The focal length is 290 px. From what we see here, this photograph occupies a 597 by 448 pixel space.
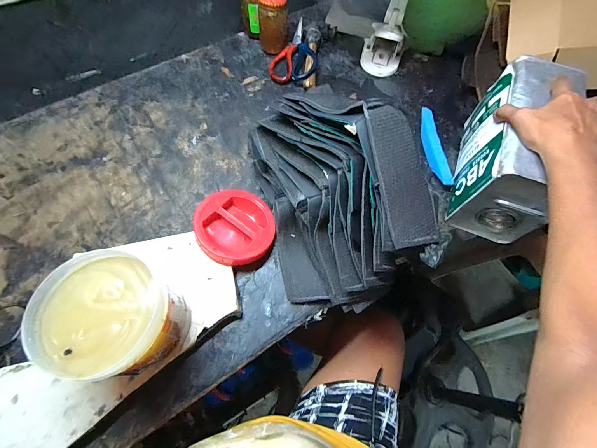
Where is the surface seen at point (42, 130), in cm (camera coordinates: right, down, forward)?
(-48.1, -17.7, 54.0)

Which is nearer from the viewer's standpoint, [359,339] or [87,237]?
[87,237]

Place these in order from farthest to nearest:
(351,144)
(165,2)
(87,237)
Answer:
(165,2) > (87,237) > (351,144)

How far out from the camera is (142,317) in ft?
0.917

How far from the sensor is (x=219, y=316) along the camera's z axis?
395 mm

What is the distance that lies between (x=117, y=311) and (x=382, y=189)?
1.016 ft

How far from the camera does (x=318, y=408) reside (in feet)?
1.602

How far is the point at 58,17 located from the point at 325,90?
0.495 m

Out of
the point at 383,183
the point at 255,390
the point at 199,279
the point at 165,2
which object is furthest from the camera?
the point at 255,390

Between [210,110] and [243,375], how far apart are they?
0.907 metres

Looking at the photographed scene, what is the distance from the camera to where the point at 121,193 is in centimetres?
49.2

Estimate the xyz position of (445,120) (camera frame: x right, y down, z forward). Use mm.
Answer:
(302, -213, 589)

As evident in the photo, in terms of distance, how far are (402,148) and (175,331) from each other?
1.122ft

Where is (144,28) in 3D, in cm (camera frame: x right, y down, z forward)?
(-31.6, -40.2, 59.0)

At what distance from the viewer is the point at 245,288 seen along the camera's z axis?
433 mm

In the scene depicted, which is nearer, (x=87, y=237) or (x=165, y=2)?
(x=87, y=237)

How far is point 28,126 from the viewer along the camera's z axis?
548mm

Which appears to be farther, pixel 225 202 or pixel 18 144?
pixel 18 144

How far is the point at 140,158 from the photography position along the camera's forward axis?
20.69 inches

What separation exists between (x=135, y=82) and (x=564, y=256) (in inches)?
29.90

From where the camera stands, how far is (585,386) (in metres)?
0.207

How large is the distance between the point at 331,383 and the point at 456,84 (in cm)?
66.9

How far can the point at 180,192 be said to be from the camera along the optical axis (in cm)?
49.8
